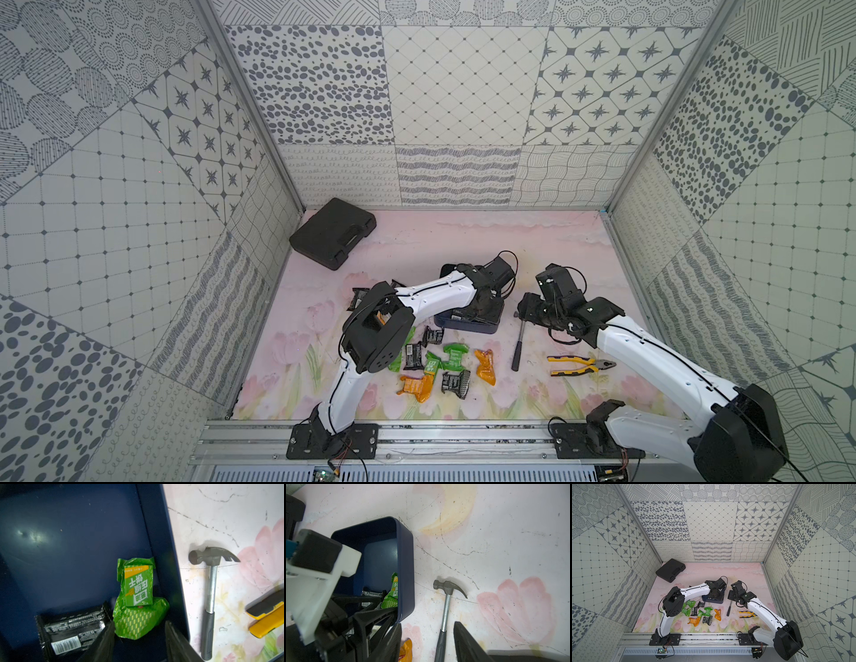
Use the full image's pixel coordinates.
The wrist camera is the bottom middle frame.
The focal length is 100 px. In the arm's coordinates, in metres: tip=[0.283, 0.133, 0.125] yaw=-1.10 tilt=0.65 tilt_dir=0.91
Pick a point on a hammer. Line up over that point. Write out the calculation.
Hammer: pixel (445, 604)
Going straight down, the gripper lands at: (443, 606)
Gap right in the image ≈ 0.005 m
Gap up in the image ≈ 0.004 m
Image right, in the arm's axes = (cos(yaw), sin(yaw)) = (cos(-1.10), sin(-1.10)) = (0.454, -0.891)
Image up, in the arm's axes = (-sin(yaw), cos(yaw)) = (0.891, 0.454)
Move = gap right * image right + gap up * image up = 0.005 * (0.454, -0.891) + 0.004 * (0.891, 0.454) = (0.006, -0.003) m
Target = tip + move = (0.283, 0.133) + (0.006, -0.003) = (0.289, 0.130) m
Distance to move = sqrt(0.006^2 + (-0.003)^2) = 0.007 m
Lined up before moving (within 0.02 m)? 0.007 < 0.02, so yes
